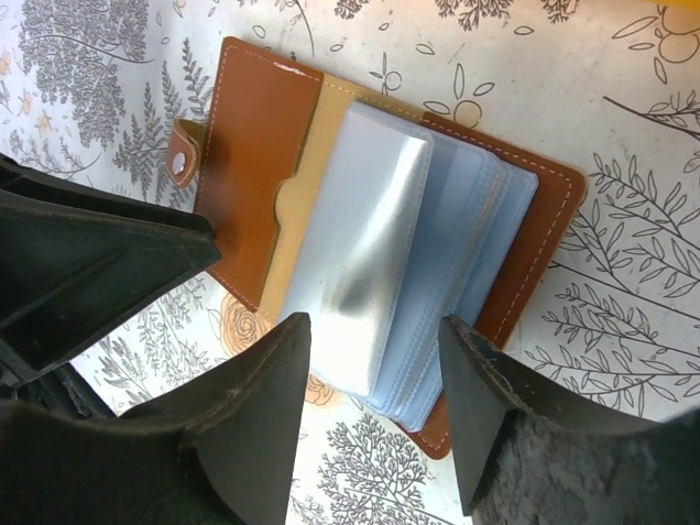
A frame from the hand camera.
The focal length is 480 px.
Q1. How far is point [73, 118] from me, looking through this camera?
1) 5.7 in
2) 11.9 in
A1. 2

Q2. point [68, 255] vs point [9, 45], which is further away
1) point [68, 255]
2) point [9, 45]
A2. 2

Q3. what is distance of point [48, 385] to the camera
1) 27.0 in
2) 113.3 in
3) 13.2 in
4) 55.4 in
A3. 3

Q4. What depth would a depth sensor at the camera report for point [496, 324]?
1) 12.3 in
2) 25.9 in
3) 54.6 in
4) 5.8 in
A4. 4

